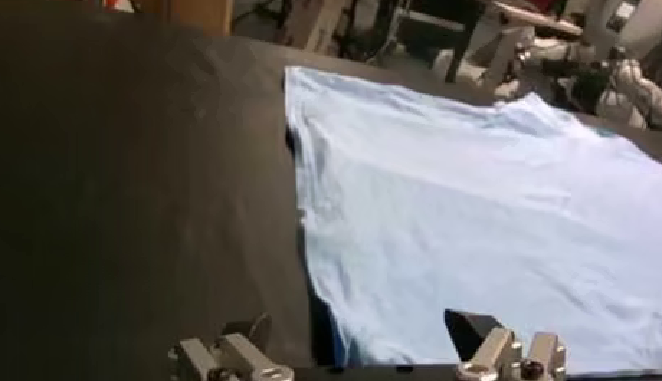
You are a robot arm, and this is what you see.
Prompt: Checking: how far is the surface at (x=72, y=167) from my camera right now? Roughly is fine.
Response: It's roughly 0.34 meters from the lens.

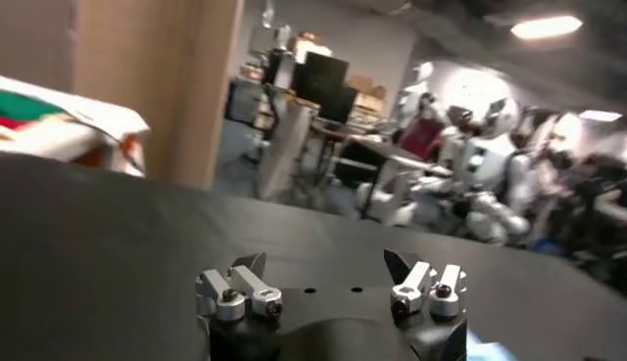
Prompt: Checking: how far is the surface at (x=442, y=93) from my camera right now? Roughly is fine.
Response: It's roughly 6.30 meters from the lens.

